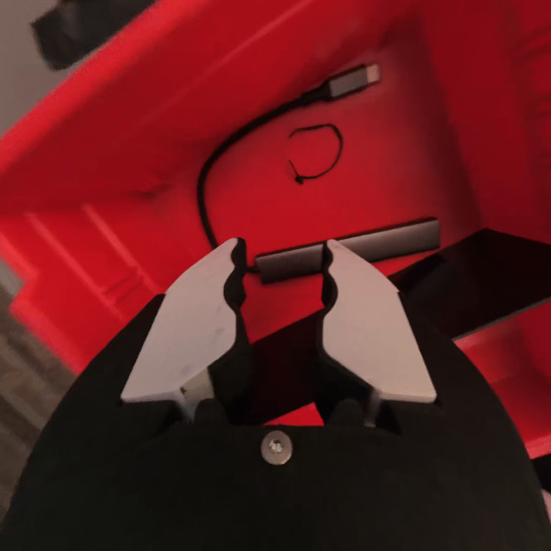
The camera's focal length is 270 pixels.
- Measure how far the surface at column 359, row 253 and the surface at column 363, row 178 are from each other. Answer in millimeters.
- About 48 mm.
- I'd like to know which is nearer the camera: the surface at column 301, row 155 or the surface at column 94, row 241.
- The surface at column 94, row 241.
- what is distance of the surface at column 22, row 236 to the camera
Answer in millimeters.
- About 101 mm.
